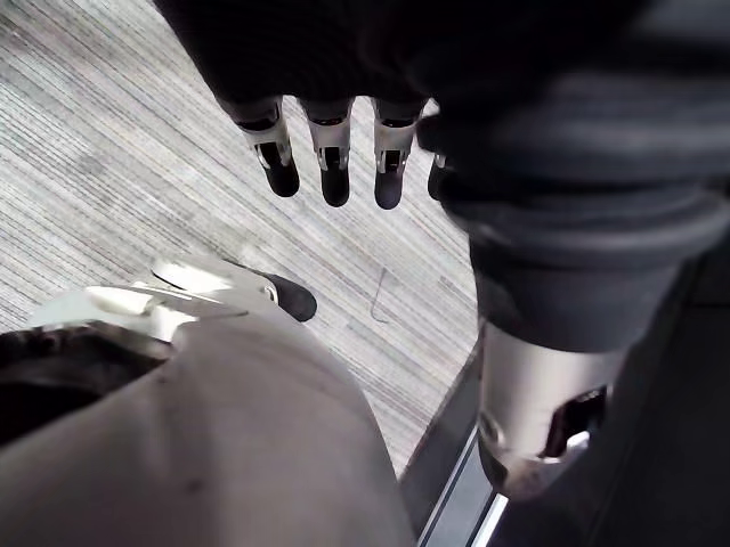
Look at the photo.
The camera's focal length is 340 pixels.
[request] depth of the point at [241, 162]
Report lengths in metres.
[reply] 0.577m, roughly.
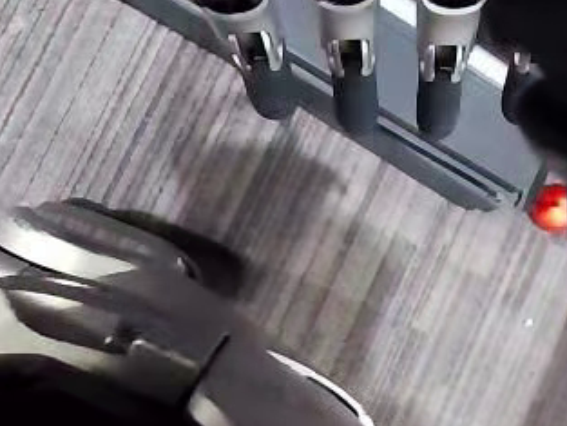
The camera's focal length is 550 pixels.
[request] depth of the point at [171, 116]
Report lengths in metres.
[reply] 0.615m, roughly.
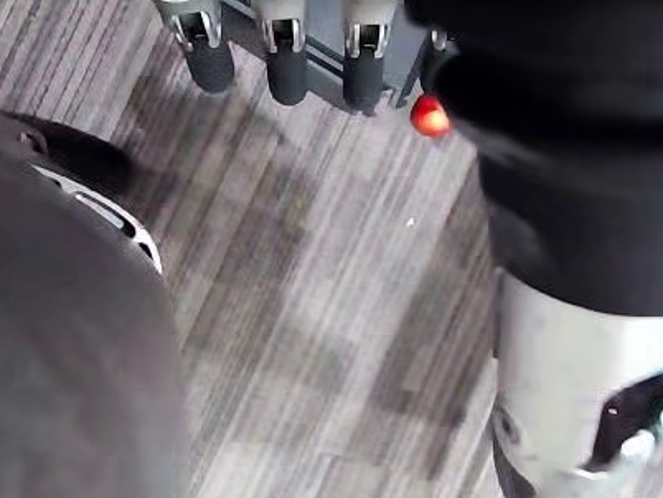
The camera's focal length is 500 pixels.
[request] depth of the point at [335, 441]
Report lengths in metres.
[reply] 0.740m, roughly.
